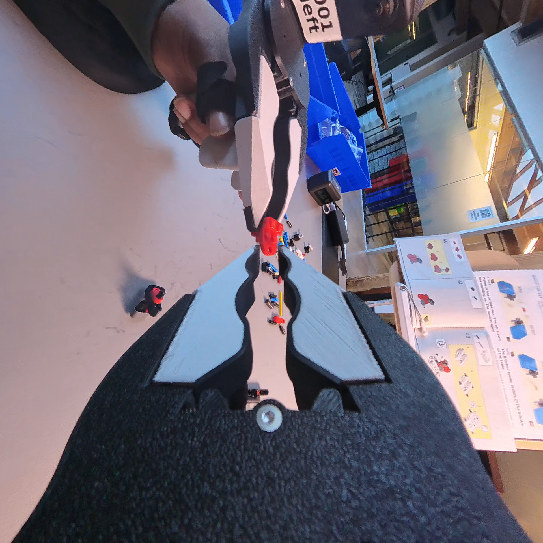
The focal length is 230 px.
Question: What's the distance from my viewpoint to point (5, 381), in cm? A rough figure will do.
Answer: Roughly 13 cm from the viewpoint.

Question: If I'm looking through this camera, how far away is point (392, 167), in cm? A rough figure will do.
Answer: It's 468 cm away.

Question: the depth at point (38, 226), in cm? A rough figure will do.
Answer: 15 cm.

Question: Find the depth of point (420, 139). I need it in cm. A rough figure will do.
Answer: Its depth is about 440 cm.

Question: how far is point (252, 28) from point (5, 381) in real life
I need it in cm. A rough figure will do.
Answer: Somewhere around 25 cm.

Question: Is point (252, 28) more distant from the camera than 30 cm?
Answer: No

